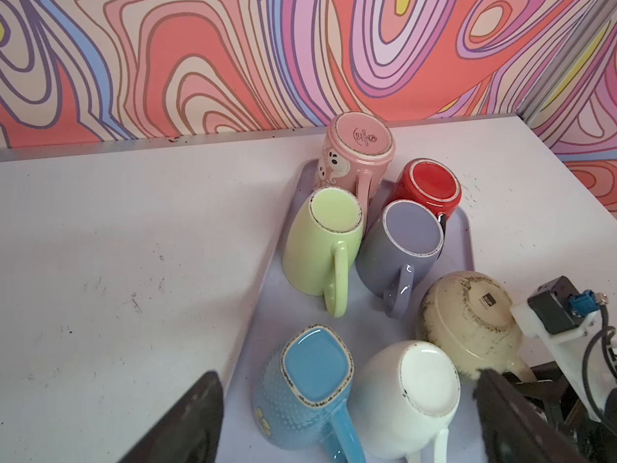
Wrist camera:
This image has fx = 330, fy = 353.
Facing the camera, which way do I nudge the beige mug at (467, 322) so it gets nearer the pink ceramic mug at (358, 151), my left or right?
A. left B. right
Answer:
B
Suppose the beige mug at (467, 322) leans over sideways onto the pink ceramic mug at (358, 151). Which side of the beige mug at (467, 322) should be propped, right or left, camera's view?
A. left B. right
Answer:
A
